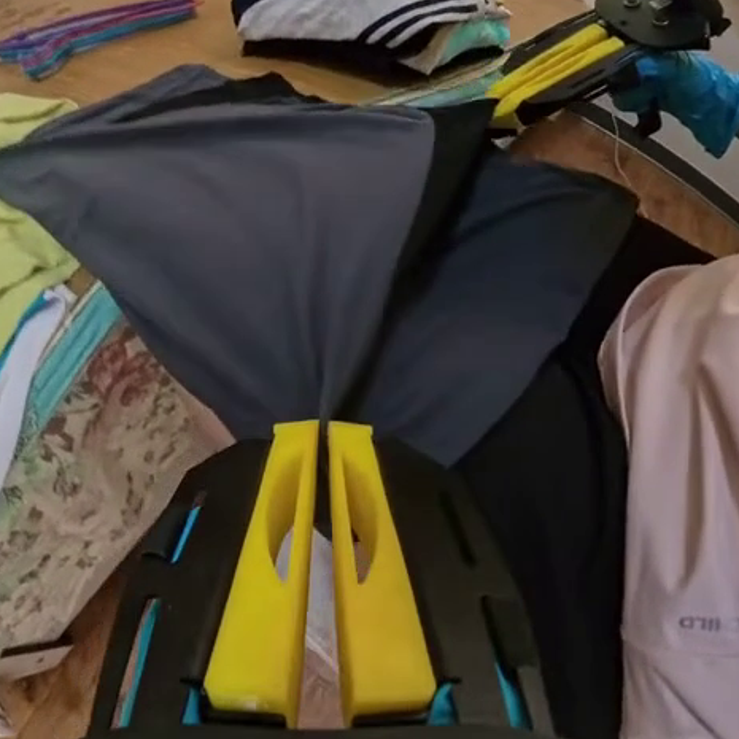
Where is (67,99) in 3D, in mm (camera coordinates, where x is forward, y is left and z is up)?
(510, 435, 421)

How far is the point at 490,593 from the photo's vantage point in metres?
0.073

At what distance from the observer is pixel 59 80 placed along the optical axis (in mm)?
550

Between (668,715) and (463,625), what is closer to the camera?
(463,625)

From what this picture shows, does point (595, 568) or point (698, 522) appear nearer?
point (698, 522)

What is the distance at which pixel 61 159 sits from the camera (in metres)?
0.363

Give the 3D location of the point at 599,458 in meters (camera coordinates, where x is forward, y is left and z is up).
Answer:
(0.206, -0.117, -0.042)

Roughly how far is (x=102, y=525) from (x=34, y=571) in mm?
95

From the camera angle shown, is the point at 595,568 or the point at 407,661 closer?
the point at 407,661

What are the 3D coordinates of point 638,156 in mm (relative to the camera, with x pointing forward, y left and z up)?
(1447, -1018, 832)

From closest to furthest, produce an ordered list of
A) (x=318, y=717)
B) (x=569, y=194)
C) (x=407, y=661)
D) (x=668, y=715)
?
(x=407, y=661) → (x=668, y=715) → (x=569, y=194) → (x=318, y=717)

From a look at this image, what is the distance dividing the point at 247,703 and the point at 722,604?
180 millimetres

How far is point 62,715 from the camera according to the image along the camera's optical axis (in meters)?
0.549

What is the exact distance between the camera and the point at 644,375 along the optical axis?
204 millimetres

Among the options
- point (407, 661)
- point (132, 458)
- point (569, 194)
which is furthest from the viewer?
point (132, 458)

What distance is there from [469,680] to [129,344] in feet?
1.291

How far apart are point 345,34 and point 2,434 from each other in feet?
1.871

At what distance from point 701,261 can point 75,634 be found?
1058 mm

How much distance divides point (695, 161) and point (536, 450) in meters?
1.813

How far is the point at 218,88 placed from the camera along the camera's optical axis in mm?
462

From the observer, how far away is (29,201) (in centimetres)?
35.1

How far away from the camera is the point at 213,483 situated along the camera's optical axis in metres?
0.093

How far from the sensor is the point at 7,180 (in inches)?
14.25
